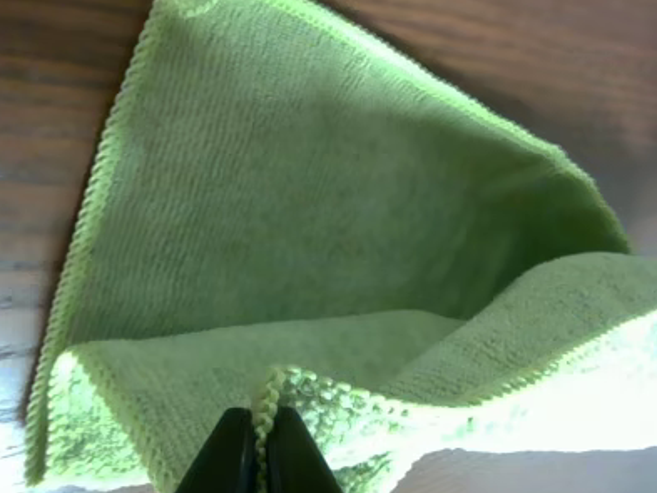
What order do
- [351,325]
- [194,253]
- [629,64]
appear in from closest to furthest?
[194,253], [351,325], [629,64]

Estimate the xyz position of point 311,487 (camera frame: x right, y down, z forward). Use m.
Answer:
(-0.002, 0.029, 0.065)

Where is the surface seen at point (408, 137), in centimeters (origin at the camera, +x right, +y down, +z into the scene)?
(2.6, -3.6, 18.4)

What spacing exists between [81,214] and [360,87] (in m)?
0.089

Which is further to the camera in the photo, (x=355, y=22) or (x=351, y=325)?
(x=351, y=325)

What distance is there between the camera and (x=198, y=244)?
149mm

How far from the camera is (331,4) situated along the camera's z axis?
0.509ft

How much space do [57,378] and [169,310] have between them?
0.034 m

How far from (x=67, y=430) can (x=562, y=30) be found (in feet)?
0.735

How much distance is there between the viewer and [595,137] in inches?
10.24

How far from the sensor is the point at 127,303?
5.60 inches

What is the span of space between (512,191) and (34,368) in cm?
17.8

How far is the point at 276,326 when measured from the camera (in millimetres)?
170

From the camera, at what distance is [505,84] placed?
0.211m

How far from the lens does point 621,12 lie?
9.47 inches

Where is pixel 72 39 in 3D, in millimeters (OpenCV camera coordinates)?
(-58, -47, 117)

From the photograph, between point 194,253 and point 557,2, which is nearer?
point 194,253

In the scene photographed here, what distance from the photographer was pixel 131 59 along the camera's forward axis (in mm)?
126

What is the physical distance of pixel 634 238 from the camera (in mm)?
315

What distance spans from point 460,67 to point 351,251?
2.95 inches

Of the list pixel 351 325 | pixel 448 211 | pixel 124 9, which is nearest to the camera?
pixel 124 9

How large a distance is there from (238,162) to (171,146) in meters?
0.020

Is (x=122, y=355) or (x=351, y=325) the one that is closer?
(x=122, y=355)
